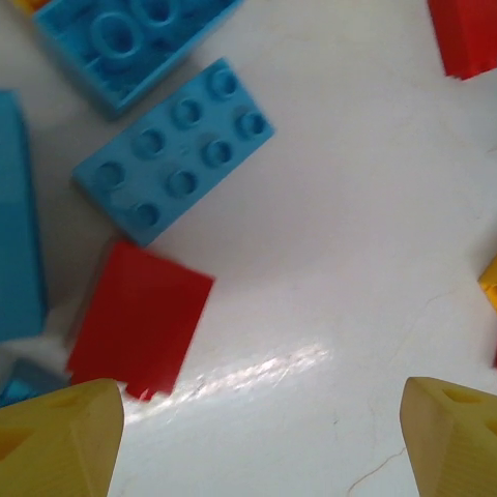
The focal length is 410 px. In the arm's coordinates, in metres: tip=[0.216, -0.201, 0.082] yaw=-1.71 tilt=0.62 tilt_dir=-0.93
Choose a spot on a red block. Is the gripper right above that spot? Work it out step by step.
Red block: at (142, 316)
Spot straight below the gripper: (179, 337)
Error right in the image ≈ -0.019 m
Error up in the image ≈ 0.015 m
Image right, in the arm's axes = (cos(yaw), sin(yaw)) = (cos(-1.71), sin(-1.71)) = (-0.139, -0.990)
Image up, in the arm's axes = (-sin(yaw), cos(yaw)) = (0.990, -0.139)
Move = error right × image right + error up × image up = -0.019 × (-0.139, -0.990) + 0.015 × (0.990, -0.139) = (0.017, 0.017) m
Target = tip + move = (0.216, -0.201) + (0.017, 0.017) = (0.233, -0.184) m
Length of the move = √(0.017² + 0.017²) = 0.024 m
Lined up (within 0.02 m)? 0.024 ≥ 0.02, so no
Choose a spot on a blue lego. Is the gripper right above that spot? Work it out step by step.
Blue lego: at (155, 170)
Spot straight below the gripper: (179, 337)
Error right in the image ≈ -0.012 m
Error up in the image ≈ 0.059 m
Image right, in the arm's axes = (cos(yaw), sin(yaw)) = (cos(-1.71), sin(-1.71)) = (-0.139, -0.990)
Image up, in the arm's axes = (-sin(yaw), cos(yaw)) = (0.990, -0.139)
Move = error right × image right + error up × image up = -0.012 × (-0.139, -0.990) + 0.059 × (0.990, -0.139) = (0.060, 0.004) m
Target = tip + move = (0.216, -0.201) + (0.060, 0.004) = (0.276, -0.197) m
Length of the move = √(0.060² + 0.004²) = 0.060 m
Lined up (within 0.02 m)? 0.060 ≥ 0.02, so no
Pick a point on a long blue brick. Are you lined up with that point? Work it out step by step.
Long blue brick: at (116, 47)
Spot straight below the gripper: (179, 337)
Error right in the image ≈ -0.024 m
Error up in the image ≈ 0.096 m
Image right, in the arm's axes = (cos(yaw), sin(yaw)) = (cos(-1.71), sin(-1.71)) = (-0.139, -0.990)
Image up, in the arm's axes = (-sin(yaw), cos(yaw)) = (0.990, -0.139)
Move = error right × image right + error up × image up = -0.024 × (-0.139, -0.990) + 0.096 × (0.990, -0.139) = (0.098, 0.010) m
Target = tip + move = (0.216, -0.201) + (0.098, 0.010) = (0.314, -0.191) m
Length of the move = √(0.098² + 0.010²) = 0.099 m
Lined up (within 0.02 m)? 0.099 ≥ 0.02, so no
